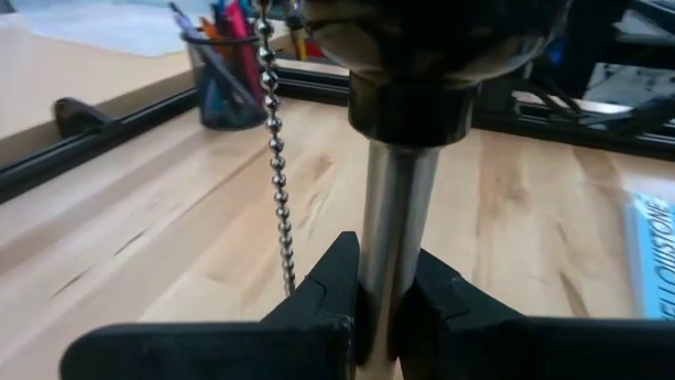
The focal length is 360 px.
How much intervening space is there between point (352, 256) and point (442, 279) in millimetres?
22

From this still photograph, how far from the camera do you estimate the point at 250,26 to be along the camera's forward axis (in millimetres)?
362

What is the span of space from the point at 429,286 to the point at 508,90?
375 mm

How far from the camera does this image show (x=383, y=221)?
0.07 m

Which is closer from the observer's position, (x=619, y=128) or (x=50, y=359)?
(x=50, y=359)

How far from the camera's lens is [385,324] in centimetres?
7.6

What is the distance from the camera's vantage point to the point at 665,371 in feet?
0.12

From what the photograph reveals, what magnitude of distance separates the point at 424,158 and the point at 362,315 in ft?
0.12

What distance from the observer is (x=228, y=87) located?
37.7cm

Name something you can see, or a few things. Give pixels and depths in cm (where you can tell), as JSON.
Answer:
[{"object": "bead chain", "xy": [275, 155]}, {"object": "black socket", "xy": [411, 100], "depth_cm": 5.6}]

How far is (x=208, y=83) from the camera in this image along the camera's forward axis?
1.221 feet

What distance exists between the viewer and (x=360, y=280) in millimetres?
75

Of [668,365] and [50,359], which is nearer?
[668,365]

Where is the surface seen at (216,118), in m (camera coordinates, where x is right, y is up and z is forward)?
(-0.131, 0.078, 0.389)

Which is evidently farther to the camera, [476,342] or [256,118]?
[256,118]

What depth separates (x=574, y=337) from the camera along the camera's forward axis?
0.04 metres

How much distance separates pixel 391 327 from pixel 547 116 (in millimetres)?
390

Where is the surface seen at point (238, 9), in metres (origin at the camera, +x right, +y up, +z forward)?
(-0.097, 0.176, 0.348)
